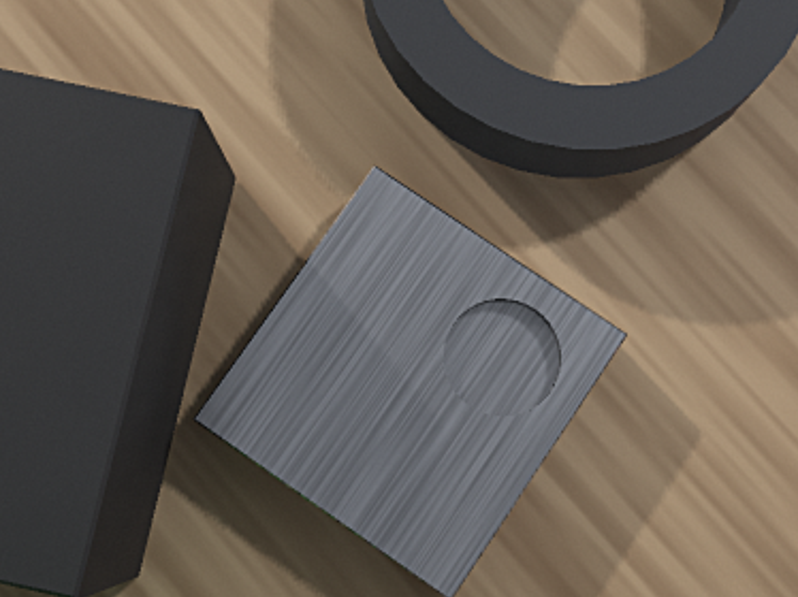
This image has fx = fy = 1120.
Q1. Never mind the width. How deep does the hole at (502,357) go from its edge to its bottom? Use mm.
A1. About 3 mm.

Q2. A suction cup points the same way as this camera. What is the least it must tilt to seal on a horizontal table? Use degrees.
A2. About 9°.

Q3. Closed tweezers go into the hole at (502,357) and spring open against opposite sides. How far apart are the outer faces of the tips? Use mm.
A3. About 26 mm.

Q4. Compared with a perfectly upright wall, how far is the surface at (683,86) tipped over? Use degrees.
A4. About 90°.

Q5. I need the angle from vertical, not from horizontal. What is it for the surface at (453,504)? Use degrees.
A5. About 90°.

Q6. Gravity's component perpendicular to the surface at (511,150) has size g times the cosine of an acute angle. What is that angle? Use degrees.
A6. About 90°.

